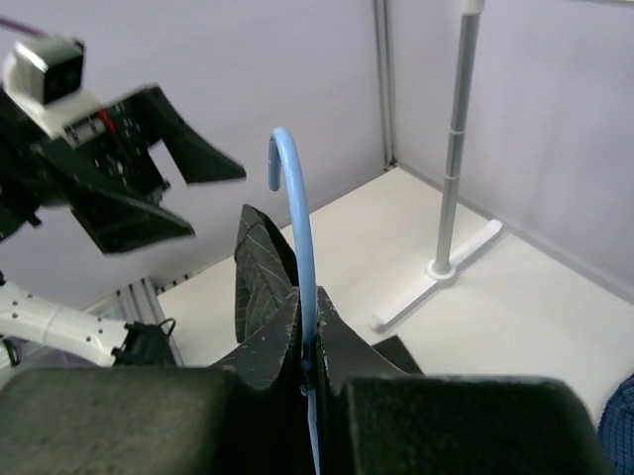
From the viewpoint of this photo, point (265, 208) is 99.5 cm away.
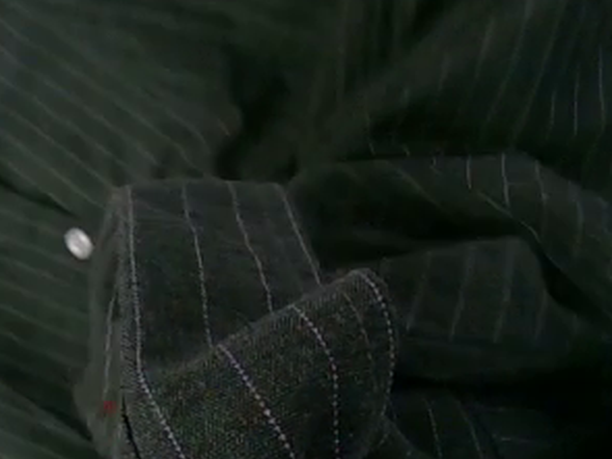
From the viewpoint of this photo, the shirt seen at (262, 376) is 9.9 cm away.
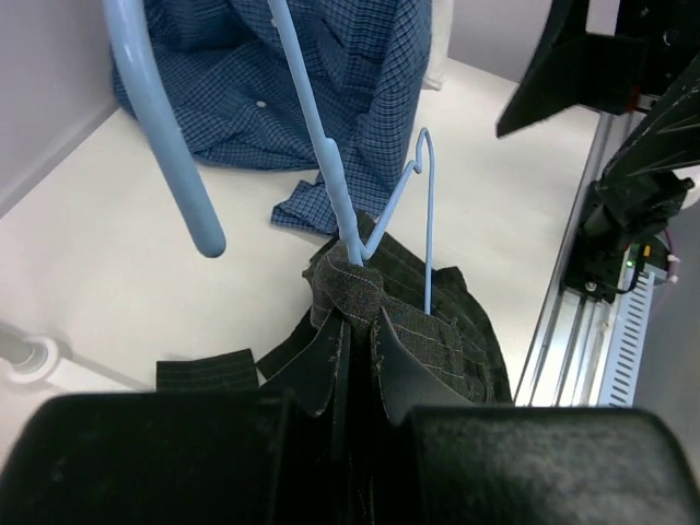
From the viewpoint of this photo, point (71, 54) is 60.6 cm away.
